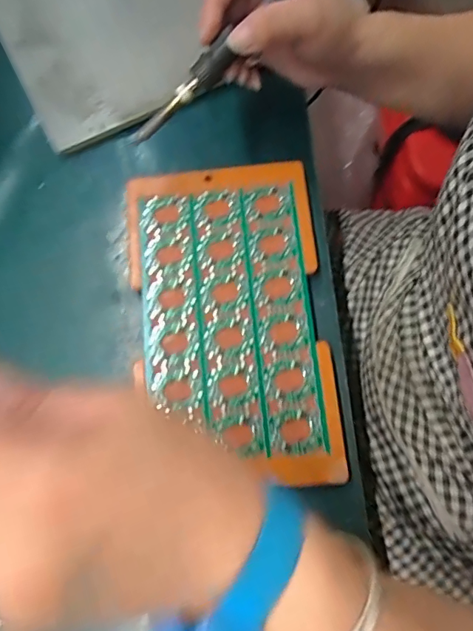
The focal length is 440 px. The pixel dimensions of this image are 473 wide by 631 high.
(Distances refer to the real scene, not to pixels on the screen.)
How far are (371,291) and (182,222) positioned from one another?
202 mm

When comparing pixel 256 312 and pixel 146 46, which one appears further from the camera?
pixel 146 46

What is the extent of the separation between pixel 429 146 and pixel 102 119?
1.741 ft

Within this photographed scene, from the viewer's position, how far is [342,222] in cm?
49.7

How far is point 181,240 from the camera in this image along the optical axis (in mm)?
336

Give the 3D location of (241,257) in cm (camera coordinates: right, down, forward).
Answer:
(0.4, -4.3, 33.1)

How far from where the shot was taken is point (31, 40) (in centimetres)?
37.3

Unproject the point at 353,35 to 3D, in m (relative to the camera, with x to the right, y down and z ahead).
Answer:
(0.083, -0.198, 0.312)

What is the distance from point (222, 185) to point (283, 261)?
8.0 cm

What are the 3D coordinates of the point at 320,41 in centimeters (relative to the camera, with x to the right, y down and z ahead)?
(5.6, -18.3, 29.5)

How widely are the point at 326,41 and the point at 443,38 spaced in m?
0.132

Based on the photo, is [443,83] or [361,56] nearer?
[361,56]

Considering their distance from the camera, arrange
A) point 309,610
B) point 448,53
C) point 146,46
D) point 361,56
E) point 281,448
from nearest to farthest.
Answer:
point 309,610 < point 281,448 < point 361,56 < point 448,53 < point 146,46

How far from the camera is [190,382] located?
1.013 feet

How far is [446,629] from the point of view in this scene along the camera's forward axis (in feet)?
0.665

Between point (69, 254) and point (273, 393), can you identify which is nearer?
point (273, 393)

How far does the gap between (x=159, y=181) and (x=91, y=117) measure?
9.2 centimetres

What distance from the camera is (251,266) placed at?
32.9 centimetres

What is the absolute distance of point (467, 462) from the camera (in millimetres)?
324

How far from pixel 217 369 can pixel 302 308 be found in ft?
0.246

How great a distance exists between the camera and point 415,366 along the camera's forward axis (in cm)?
34.6

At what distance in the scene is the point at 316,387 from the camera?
0.305 meters

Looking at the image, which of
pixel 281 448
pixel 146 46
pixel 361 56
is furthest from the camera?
pixel 146 46
